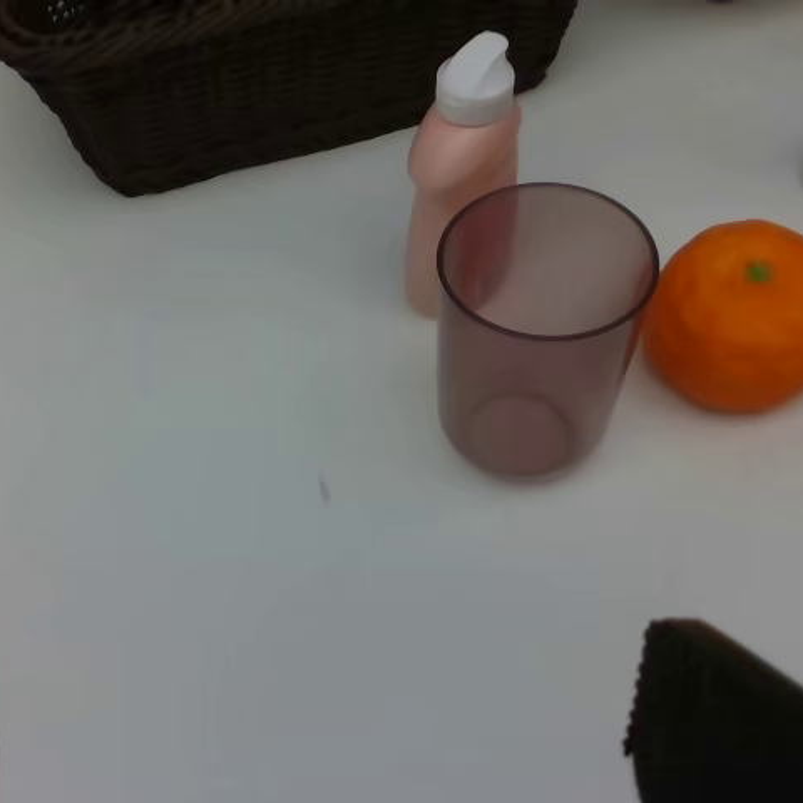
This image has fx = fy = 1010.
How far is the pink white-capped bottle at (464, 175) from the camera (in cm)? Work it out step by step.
Real span ≈ 4.4 cm
Endpoints: (409, 172), (516, 178)
Span in pixels = √((516 - 409)² + (178 - 172)²) = 107 px
Depth = focal length · real span / span in pixels = 1010 · 4.4 / 107 = 41.5 cm
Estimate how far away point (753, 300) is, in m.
0.382
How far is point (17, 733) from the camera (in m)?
0.355
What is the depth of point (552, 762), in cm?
33.8
